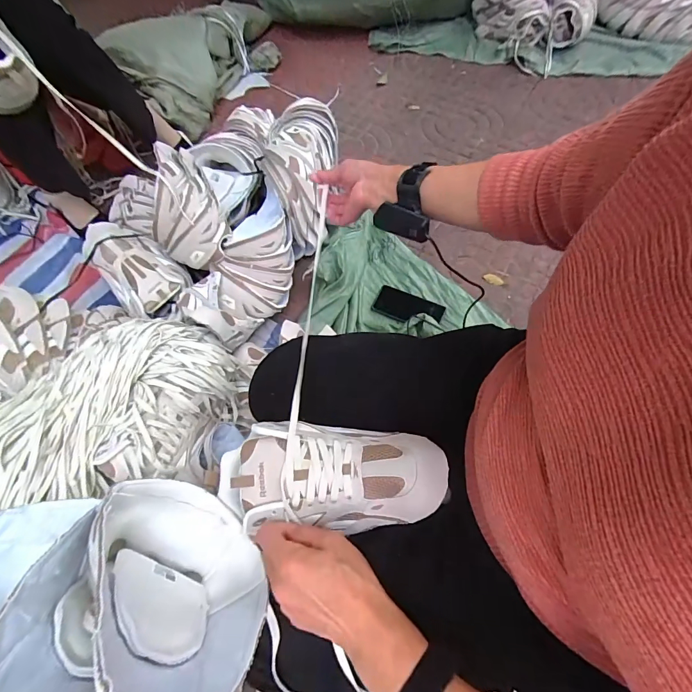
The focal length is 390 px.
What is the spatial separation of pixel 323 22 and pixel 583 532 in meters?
1.607

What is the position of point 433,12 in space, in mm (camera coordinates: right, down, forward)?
(289, -1103, 1284)

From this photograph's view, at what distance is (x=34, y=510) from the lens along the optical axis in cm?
36.8

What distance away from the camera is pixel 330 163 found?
0.899m

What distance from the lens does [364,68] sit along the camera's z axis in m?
1.283

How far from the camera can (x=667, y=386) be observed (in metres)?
0.188

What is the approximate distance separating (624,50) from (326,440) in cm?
159.6

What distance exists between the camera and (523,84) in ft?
4.024

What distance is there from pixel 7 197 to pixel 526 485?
1325 millimetres

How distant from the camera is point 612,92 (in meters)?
1.155

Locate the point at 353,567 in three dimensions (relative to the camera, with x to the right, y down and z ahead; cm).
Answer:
(0.6, 18.2, 32.1)

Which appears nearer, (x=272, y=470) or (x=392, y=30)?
(x=272, y=470)

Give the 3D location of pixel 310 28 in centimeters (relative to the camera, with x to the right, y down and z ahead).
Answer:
(-12.1, -107.1, 131.3)

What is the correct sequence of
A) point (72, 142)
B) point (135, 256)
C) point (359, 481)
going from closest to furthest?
point (359, 481)
point (135, 256)
point (72, 142)

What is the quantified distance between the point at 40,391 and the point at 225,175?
24.64 inches

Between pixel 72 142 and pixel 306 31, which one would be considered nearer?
pixel 72 142

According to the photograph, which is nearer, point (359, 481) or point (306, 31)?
point (359, 481)

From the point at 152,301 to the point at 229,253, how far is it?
0.179 meters

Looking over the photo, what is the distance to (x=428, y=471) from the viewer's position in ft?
1.222

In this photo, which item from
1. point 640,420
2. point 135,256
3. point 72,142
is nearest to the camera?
point 640,420

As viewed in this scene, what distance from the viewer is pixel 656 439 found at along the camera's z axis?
7.33 inches

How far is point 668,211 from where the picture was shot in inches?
8.06

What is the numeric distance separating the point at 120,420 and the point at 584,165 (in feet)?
2.011
